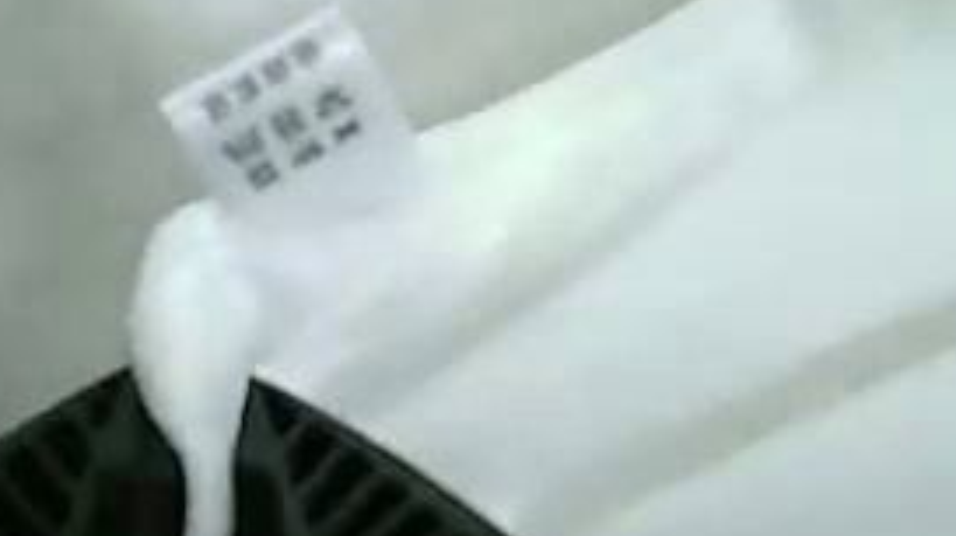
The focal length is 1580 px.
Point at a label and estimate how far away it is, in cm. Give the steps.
Position in the image: (295, 134)
Opposite edges: (208, 187), (389, 88)
Span in the image = sqrt((389 - 208)^2 + (187 - 88)^2) = 206 px
Physical span: about 1.8 cm
Distance = focal length * physical span / span in the image = 1580 * 1.8 / 206 = 13.8 cm
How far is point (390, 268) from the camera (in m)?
0.138
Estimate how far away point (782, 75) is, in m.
0.137
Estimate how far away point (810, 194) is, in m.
0.140
